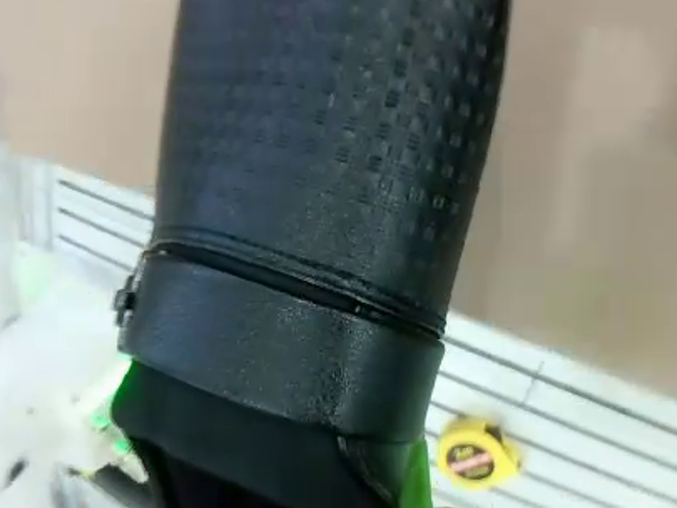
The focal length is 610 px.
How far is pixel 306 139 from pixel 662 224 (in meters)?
0.178

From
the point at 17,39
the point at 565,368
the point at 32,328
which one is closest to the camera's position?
the point at 17,39

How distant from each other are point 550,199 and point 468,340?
215mm

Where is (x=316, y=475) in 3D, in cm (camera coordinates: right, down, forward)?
(-0.4, 3.7, 9.6)

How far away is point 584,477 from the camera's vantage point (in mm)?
427

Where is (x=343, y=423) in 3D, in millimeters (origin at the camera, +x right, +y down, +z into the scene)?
(1, 27, 95)

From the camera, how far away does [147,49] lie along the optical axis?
11.25 inches

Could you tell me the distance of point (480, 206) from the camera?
24.5 centimetres

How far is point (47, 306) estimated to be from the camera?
54.6 cm

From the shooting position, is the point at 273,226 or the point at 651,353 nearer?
the point at 273,226

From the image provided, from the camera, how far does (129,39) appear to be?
0.288 meters

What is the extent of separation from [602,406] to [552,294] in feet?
0.680

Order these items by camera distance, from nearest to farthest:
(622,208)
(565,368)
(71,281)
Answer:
(622,208) → (565,368) → (71,281)

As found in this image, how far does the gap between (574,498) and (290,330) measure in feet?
1.442

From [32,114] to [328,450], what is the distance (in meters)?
0.330

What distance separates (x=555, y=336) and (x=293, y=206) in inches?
7.51

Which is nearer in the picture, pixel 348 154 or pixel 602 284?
pixel 348 154

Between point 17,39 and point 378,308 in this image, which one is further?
point 17,39

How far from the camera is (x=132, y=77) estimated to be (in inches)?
11.65

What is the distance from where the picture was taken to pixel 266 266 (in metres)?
0.095

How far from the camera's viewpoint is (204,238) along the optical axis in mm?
98

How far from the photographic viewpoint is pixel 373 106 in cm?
9.3

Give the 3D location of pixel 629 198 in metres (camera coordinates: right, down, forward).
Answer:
(0.112, -0.023, 0.216)
